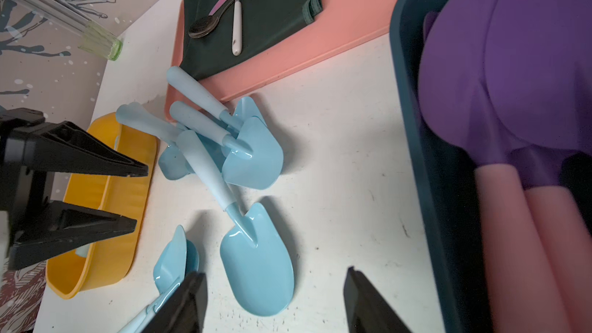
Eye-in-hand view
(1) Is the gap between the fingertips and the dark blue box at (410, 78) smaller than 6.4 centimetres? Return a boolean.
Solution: false
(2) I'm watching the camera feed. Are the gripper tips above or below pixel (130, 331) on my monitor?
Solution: above
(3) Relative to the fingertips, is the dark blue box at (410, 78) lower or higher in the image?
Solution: higher
